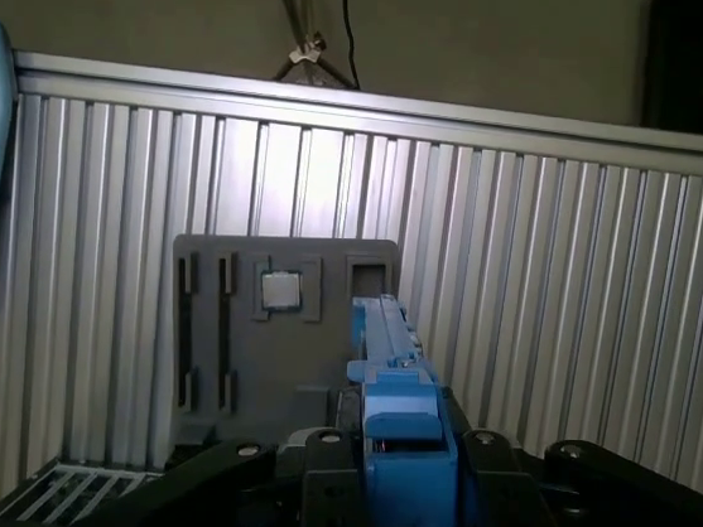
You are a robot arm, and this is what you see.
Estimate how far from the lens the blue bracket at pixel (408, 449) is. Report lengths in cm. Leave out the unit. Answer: 12.5
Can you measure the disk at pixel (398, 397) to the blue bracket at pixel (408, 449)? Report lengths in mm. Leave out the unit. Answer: 14
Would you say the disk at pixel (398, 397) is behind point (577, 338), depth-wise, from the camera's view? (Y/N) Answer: N.
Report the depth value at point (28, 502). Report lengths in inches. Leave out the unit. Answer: 16.2
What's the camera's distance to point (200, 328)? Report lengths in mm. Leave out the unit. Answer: 460
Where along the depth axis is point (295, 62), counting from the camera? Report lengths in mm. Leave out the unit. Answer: 1053
